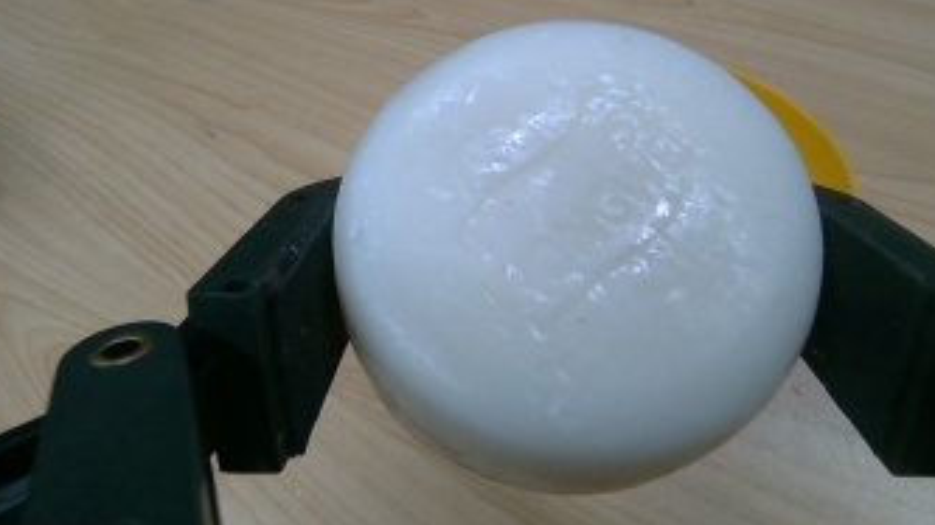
Give your best guess for how wide the round white soap bar located at column 577, row 217 is. In cm, please. No need to be exact. -> 6 centimeters
Find the depth of the round white soap bar located at column 577, row 217. In cm, please. No need to be exact. -> 8 centimeters
